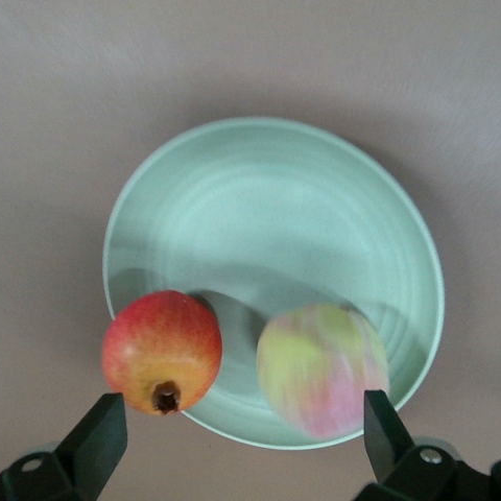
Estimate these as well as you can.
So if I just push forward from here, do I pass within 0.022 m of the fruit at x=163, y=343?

No

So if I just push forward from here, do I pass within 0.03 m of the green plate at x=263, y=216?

No

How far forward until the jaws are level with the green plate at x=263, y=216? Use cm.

Approx. 10.9 cm.

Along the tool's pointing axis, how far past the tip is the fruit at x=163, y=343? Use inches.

About 2.9 in, forward only.

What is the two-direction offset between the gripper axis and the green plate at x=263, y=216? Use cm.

Move the gripper 0.6 cm right and 7.1 cm up.

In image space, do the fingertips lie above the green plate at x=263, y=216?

No.

